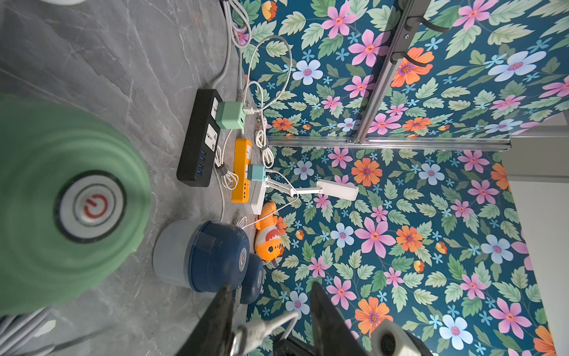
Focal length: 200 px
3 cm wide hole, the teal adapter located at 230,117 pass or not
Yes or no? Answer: no
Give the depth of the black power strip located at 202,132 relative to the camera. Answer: From where the picture was taken, the black power strip located at 202,132 is about 31.9 cm away.
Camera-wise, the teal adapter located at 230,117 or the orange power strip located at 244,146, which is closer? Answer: Of the orange power strip located at 244,146 and the teal adapter located at 230,117, the one nearer the lens is the teal adapter.
